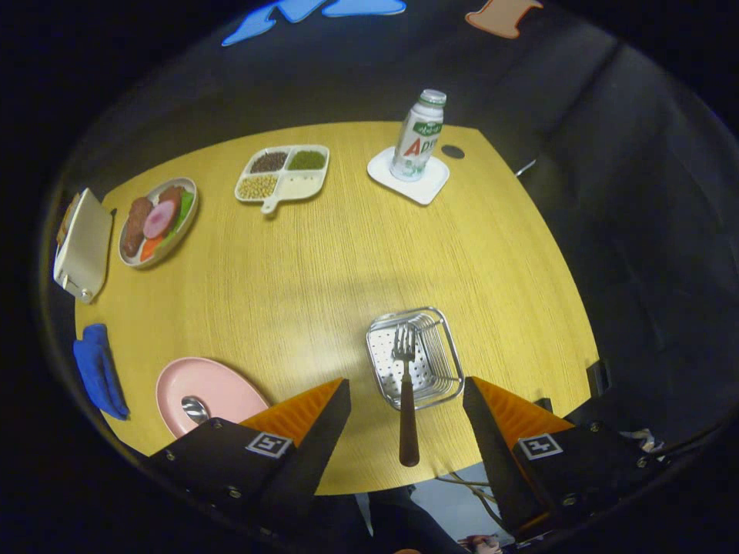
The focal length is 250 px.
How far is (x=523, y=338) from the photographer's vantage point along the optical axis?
13.09 inches

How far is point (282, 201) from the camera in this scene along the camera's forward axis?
413mm

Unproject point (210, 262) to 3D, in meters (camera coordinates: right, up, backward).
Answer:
(-0.260, 0.029, -0.351)

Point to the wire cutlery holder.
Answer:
(446, 362)

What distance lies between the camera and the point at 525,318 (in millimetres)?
349

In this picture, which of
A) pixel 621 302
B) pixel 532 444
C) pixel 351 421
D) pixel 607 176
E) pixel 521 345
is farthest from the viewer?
pixel 621 302

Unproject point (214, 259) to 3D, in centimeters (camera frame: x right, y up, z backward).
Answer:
(-25.4, 3.4, -35.4)

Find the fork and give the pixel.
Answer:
(406, 385)

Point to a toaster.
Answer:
[83,245]

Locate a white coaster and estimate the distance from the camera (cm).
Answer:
(419, 187), 43.9 cm

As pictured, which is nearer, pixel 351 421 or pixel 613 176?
pixel 351 421

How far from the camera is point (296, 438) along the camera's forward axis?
7.5cm

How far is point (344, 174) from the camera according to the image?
0.455 m

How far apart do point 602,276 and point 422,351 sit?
26.16 inches

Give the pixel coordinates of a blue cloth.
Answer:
(98, 369)

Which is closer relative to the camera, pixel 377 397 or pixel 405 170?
pixel 377 397

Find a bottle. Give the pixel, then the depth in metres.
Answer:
(419, 136), 0.330 metres

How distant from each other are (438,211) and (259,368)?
0.407 meters

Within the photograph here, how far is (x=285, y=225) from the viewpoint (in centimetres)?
39.1

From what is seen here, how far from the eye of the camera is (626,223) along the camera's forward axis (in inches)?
15.30

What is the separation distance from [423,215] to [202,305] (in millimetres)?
400

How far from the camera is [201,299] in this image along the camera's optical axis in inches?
12.70

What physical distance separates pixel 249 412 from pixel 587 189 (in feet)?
3.082
